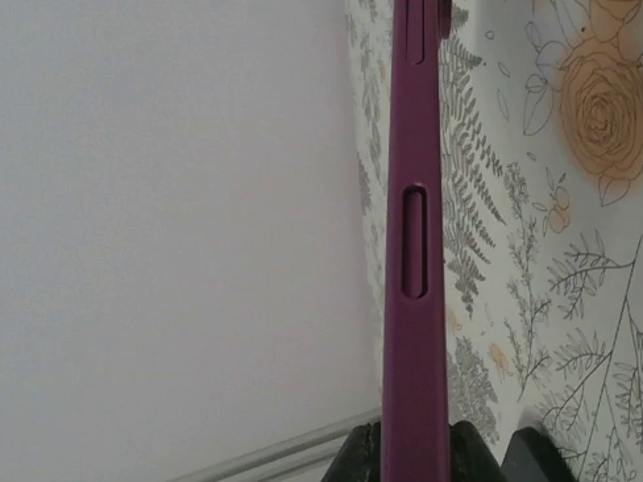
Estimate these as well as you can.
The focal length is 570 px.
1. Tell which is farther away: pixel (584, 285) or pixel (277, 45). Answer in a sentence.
Given pixel (584, 285) and pixel (277, 45), the farther one from the lens is pixel (277, 45).
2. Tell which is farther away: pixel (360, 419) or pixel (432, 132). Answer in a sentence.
Given pixel (360, 419) and pixel (432, 132), the farther one from the lens is pixel (360, 419).
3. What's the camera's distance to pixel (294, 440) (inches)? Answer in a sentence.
The distance between the lens and pixel (294, 440) is 26 inches.
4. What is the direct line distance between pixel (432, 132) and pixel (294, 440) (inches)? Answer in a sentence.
A string stretched from pixel (432, 132) to pixel (294, 440) would measure 24 inches.
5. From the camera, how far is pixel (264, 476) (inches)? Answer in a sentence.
The camera sees pixel (264, 476) at a depth of 25 inches.
